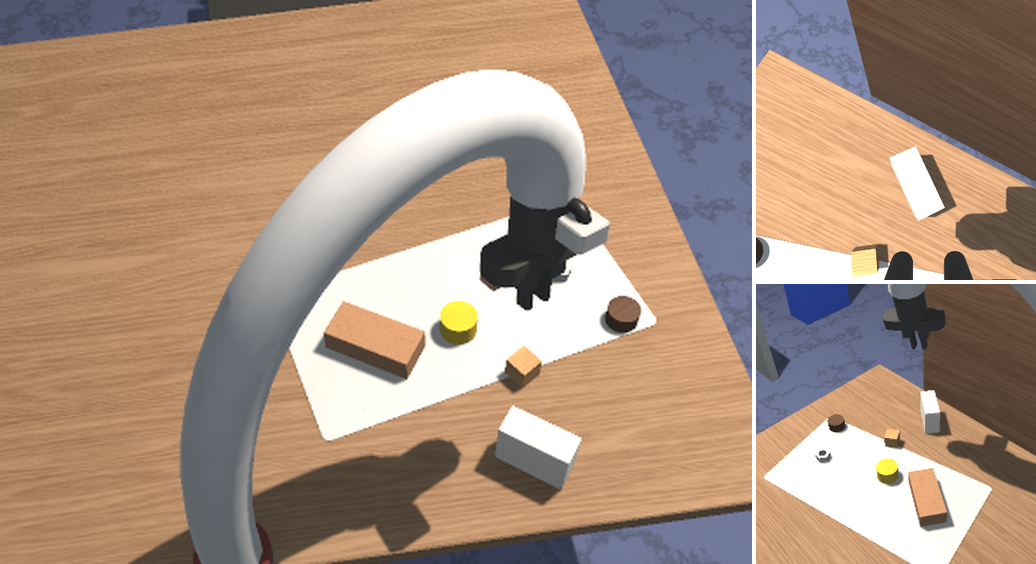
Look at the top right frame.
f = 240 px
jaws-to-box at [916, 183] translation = Left by 15mm, up by 20mm, forward by 200mm.
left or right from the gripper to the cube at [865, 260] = Left.
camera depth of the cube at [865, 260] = 322mm.
